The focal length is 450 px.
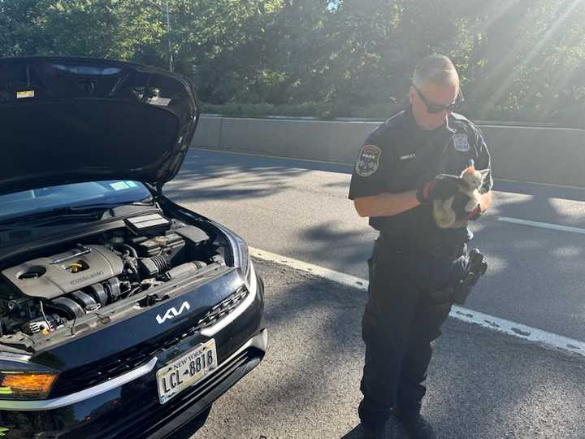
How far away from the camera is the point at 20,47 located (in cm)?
3981

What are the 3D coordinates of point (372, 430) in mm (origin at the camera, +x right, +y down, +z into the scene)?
(399, 1050, 2266)

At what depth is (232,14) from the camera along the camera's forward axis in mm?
26453

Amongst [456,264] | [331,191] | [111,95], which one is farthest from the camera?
[331,191]

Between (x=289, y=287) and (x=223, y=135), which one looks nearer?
(x=289, y=287)

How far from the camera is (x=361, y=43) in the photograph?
2177cm

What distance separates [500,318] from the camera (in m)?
3.46

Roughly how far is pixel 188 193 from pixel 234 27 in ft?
70.6

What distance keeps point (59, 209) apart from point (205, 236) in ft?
3.03

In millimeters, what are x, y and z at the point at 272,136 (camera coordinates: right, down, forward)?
(-599, -2482, 13695)

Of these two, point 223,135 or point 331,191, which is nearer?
point 331,191

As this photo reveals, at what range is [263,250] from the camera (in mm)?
4984

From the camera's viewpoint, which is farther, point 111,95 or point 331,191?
point 331,191

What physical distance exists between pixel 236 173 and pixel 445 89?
8250 mm

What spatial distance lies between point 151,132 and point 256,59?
82.1 feet

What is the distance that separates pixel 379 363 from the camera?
223 centimetres

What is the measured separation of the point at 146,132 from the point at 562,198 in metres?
6.78

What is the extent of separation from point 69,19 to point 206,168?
29.2 m

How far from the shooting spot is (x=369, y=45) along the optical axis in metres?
21.6

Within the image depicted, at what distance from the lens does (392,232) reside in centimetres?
215

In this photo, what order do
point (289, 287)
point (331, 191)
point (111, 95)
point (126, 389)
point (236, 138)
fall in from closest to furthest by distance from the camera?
1. point (126, 389)
2. point (111, 95)
3. point (289, 287)
4. point (331, 191)
5. point (236, 138)

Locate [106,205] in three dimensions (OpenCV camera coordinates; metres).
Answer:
(-1.26, -0.10, 3.09)

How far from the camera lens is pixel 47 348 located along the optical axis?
5.85 ft
